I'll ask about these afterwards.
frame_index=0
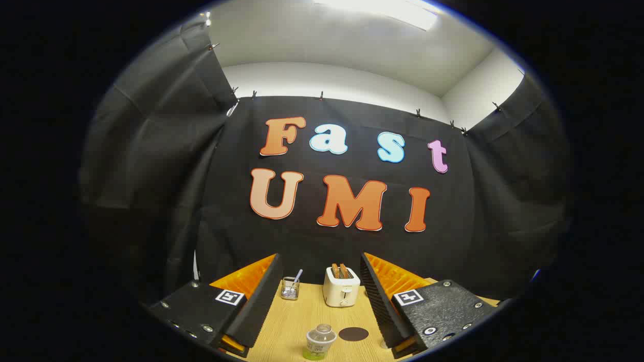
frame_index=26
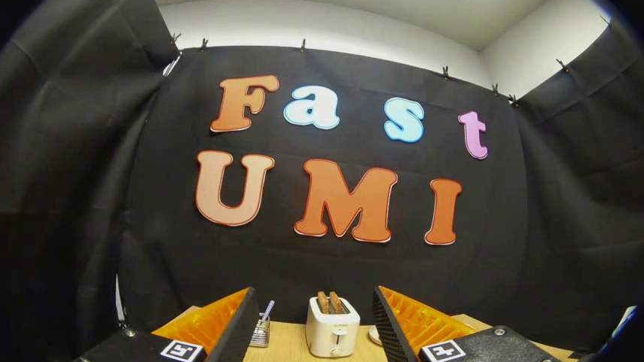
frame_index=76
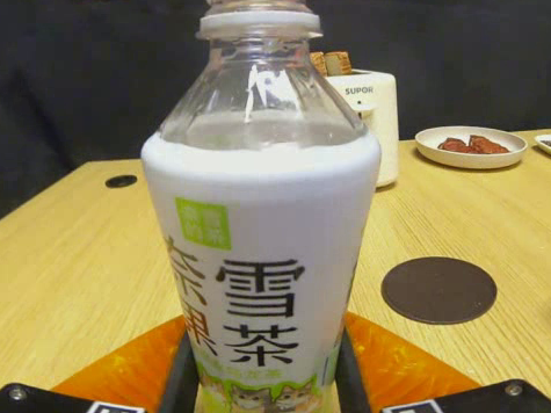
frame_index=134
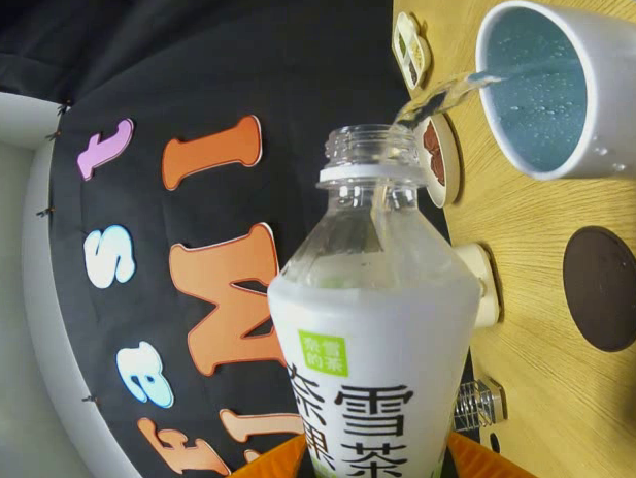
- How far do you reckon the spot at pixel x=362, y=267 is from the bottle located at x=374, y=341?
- roughly 19mm
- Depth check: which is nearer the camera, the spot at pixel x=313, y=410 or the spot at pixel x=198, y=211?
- the spot at pixel x=313, y=410
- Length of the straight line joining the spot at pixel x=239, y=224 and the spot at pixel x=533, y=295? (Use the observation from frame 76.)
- roughly 278mm
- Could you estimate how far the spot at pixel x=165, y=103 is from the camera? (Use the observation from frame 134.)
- roughly 796mm
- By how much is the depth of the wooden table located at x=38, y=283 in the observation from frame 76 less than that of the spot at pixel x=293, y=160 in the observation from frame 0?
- 598mm
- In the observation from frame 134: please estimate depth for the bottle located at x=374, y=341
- roughly 70mm
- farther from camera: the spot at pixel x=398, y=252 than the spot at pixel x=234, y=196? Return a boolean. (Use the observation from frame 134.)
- false
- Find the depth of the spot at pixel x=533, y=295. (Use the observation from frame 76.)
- roughly 242mm
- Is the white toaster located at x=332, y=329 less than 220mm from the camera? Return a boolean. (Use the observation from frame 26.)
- false
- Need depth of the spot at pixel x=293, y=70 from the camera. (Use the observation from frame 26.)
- roughly 958mm
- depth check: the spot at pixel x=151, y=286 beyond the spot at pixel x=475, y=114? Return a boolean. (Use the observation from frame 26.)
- false
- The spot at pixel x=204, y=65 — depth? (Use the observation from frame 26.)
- roughly 940mm
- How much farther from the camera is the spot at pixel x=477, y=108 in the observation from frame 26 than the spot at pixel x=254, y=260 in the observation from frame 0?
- 268mm
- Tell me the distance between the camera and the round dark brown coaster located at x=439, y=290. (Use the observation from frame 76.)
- roughly 275mm
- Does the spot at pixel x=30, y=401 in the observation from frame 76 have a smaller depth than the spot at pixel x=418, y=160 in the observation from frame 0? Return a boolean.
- true
